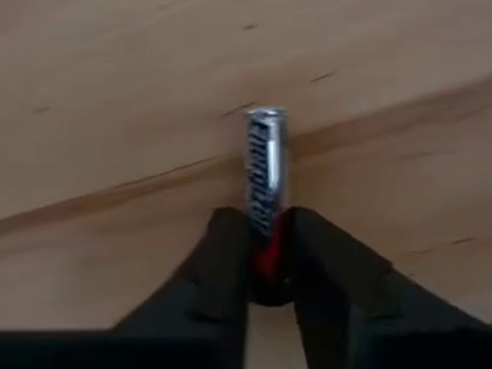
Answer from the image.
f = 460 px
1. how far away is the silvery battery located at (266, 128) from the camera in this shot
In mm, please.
About 95 millimeters.
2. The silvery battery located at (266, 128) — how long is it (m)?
I'd guess 0.026 meters.
